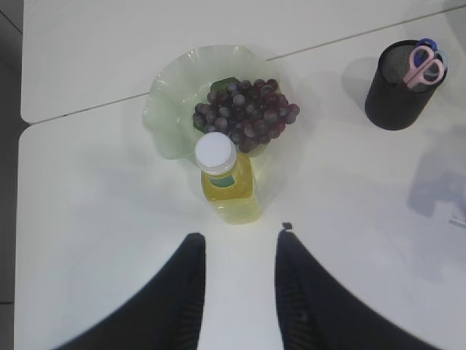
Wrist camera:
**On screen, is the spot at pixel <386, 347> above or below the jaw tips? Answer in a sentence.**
The spot at pixel <386, 347> appears below the jaw tips in the image.

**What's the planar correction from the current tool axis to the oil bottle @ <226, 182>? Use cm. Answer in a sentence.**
The alignment correction needed for the oil bottle @ <226, 182> in the gripper frame is 1.2 cm to the left and 8.3 cm down.

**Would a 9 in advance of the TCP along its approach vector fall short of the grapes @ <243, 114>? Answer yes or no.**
yes

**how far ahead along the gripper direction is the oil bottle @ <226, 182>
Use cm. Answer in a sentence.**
The forward offset of the oil bottle @ <226, 182> from the gripper's fingertips along the gripper's pointing direction is 25.6 cm.

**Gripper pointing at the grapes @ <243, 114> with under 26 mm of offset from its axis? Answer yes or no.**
no

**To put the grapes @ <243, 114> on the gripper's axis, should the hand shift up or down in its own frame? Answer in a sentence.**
In the gripper frame, pointing straight at the grapes @ <243, 114> requires the gripper to move down.

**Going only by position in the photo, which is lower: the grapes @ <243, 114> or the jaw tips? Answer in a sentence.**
In the photo, the jaw tips appear lower than the grapes @ <243, 114>.

